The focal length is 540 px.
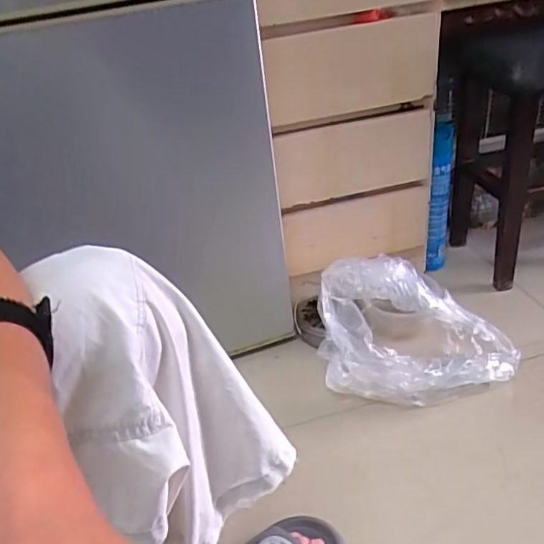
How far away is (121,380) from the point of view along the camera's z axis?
347 millimetres

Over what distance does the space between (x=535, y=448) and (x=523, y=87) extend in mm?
582

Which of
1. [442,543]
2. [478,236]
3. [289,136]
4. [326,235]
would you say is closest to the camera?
[442,543]

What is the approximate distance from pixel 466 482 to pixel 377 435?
15.1cm

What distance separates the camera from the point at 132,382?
13.67 inches

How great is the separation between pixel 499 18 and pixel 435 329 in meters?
0.600

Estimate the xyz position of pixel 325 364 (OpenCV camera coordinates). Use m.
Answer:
(0.097, 0.167, 0.983)

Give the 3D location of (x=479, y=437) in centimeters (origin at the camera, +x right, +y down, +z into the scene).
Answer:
(33.3, 26.6, 87.2)

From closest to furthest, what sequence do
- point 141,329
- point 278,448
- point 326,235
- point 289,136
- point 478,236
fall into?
point 141,329, point 278,448, point 289,136, point 326,235, point 478,236

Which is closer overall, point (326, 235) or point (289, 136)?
point (289, 136)

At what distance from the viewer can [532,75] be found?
88.3 centimetres

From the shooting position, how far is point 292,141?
951 mm

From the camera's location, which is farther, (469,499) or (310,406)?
(310,406)

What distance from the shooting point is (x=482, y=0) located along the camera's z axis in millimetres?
889

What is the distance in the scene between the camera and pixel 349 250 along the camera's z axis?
3.608 ft

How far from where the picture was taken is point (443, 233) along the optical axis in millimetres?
1220

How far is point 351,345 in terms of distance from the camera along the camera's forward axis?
0.911 meters

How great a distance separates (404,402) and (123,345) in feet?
2.283

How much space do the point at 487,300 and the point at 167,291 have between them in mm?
909

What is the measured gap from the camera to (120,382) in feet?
1.138

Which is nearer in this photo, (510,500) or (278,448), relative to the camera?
(278,448)

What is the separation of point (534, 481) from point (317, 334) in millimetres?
446

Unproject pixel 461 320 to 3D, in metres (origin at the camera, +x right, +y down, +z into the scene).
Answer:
(0.344, 0.088, 0.983)
